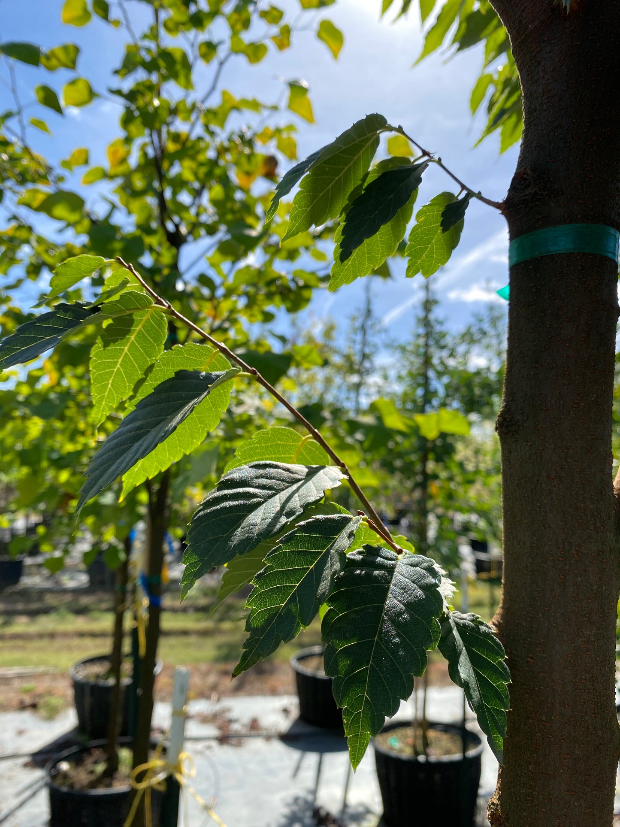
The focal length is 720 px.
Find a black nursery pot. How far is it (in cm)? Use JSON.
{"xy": [99, 701], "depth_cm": 309.4}
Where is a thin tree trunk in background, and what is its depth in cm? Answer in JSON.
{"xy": [116, 660], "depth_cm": 267.7}
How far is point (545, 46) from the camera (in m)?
0.854
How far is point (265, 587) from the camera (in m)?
0.741
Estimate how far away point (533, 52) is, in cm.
86.2
